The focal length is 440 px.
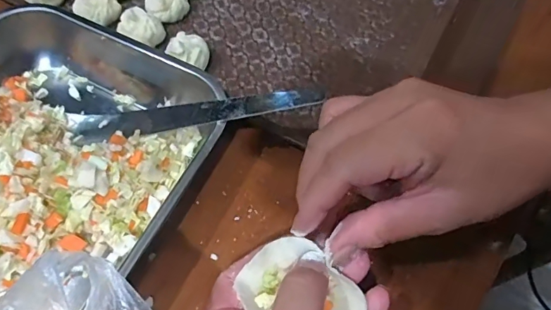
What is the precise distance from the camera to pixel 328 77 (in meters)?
0.338

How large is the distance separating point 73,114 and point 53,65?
0.049 metres

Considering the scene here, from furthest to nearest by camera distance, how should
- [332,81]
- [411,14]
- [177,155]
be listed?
1. [411,14]
2. [332,81]
3. [177,155]

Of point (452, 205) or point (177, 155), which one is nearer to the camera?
point (452, 205)

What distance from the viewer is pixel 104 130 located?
28.9 cm

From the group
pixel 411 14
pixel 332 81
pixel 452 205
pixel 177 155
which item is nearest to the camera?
pixel 452 205

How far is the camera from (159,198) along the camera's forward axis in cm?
26.2

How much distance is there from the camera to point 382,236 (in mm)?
210

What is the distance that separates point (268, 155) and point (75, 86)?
0.153 m

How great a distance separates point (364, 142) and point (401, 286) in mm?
113

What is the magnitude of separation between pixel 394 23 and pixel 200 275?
0.257m

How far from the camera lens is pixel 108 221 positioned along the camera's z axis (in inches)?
9.76

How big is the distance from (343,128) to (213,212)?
110mm

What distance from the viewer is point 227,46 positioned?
0.343m

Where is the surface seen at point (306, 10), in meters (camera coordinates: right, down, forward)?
(0.024, -0.117, 0.370)

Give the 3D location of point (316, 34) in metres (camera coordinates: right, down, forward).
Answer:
(0.031, -0.094, 0.358)

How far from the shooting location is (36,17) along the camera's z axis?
297mm

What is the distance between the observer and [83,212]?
0.249 metres

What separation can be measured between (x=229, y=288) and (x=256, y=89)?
16.2cm

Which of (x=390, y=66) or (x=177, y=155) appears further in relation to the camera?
(x=390, y=66)

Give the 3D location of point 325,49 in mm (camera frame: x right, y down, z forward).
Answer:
(38, -81, 352)

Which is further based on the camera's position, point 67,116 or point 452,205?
point 67,116

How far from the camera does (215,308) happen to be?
0.670 ft
